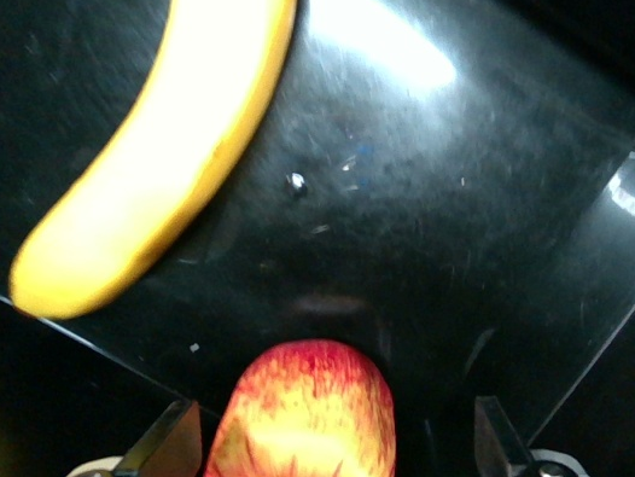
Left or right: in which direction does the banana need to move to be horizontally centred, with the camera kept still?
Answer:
right
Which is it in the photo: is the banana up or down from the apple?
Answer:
up
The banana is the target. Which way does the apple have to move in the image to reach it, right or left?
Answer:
left
